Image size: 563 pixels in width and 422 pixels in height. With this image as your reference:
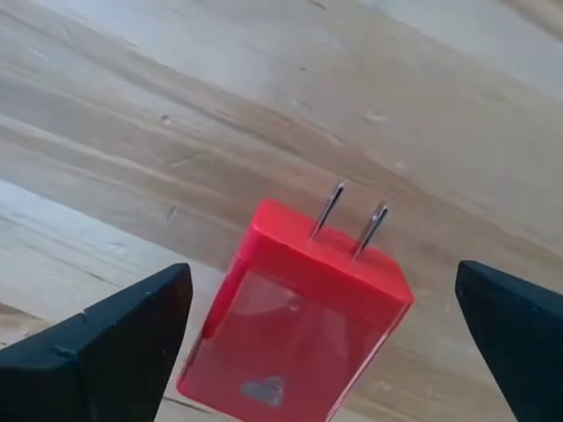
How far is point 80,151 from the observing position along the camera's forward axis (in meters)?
0.118

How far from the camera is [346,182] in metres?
0.114

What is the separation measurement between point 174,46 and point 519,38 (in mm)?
93

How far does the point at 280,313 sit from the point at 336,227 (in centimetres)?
3.4

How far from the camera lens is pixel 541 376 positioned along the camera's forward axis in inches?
2.91

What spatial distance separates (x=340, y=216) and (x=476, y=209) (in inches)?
1.61

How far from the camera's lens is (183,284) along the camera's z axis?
0.100 meters

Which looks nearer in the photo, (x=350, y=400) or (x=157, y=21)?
(x=157, y=21)

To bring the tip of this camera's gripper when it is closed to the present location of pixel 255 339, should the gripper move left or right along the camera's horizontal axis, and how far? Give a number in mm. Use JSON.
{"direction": "left", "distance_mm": 22}

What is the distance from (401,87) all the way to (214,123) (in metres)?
0.054

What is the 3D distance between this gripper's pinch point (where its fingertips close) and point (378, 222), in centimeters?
2.2

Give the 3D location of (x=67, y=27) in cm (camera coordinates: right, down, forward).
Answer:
(-6.0, -5.1, 10.8)

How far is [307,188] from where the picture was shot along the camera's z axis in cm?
11.5

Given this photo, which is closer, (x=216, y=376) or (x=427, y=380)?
(x=216, y=376)

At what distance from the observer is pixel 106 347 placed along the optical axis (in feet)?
0.219

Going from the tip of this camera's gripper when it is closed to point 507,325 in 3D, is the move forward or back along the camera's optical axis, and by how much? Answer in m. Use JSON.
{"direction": "back", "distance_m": 0.025}

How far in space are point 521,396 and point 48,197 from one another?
14.0 cm

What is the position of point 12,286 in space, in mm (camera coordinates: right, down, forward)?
(-93, 26, 134)

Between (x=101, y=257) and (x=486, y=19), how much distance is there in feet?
0.442

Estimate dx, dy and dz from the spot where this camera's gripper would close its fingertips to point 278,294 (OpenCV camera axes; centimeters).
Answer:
(-1.5, 0.3, -1.2)

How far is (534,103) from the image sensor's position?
0.336 feet

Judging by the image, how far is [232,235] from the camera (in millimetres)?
121

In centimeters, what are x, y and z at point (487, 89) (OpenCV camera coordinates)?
(5.7, -3.4, 10.3)

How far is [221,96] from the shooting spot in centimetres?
10.9

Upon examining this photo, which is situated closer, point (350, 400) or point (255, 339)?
point (255, 339)
